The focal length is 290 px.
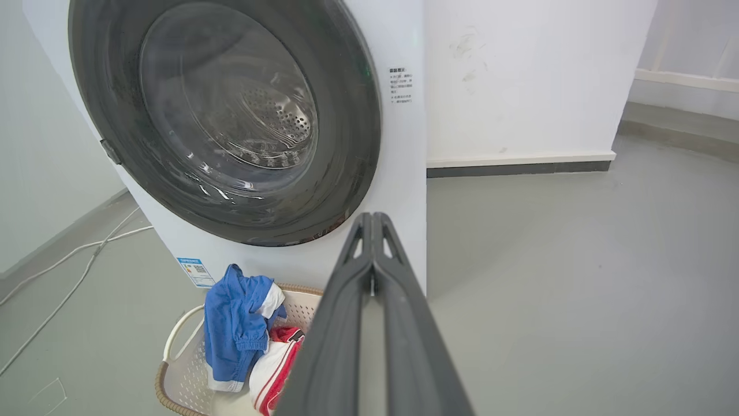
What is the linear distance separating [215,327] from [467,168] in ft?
3.143

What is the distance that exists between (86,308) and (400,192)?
39.30 inches

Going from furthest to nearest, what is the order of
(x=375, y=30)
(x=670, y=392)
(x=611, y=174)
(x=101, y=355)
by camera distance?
(x=611, y=174)
(x=101, y=355)
(x=670, y=392)
(x=375, y=30)

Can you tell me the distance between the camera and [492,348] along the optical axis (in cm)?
57.9

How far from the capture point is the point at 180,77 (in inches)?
18.32

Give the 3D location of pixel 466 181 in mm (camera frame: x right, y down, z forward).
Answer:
(387, -97, 1100)

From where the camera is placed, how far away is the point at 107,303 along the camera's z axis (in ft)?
2.676

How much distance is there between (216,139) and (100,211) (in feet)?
3.766

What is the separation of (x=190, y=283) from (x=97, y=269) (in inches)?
16.73

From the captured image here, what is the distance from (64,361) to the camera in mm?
666

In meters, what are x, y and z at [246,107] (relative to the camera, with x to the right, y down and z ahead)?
(-0.204, -0.168, 0.481)

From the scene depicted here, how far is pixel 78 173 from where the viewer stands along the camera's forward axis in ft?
3.737

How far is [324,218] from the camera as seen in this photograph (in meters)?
0.487

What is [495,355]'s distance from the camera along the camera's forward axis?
1.859 ft

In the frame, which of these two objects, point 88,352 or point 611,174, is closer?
point 88,352

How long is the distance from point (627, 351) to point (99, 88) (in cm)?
105.8

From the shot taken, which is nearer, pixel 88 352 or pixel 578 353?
pixel 578 353

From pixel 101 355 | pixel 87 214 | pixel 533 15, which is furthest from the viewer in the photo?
pixel 87 214

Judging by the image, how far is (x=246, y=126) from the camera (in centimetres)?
50.7

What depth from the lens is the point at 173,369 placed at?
1.567 ft

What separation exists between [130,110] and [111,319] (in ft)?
2.106

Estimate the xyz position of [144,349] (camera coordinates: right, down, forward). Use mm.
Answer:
(-540, 349, 673)
